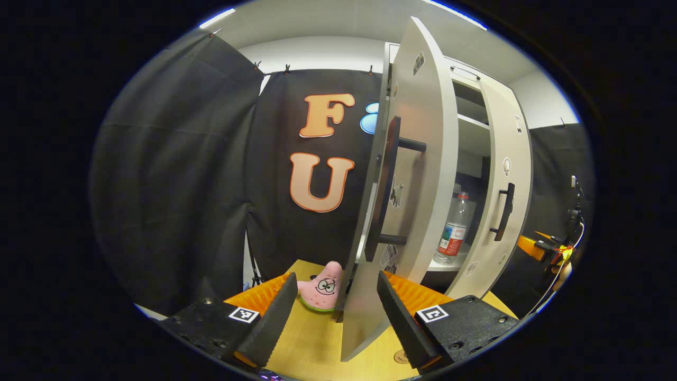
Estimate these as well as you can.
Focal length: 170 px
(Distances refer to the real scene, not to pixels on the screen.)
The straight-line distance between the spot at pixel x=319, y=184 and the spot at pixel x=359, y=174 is 20.1 cm.
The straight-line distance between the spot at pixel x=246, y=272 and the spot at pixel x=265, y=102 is 115.3 cm.
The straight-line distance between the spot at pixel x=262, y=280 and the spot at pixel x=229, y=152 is 85.9 cm.
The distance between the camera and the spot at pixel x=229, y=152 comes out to 64.6 cm.
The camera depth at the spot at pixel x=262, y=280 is 84.9 cm.
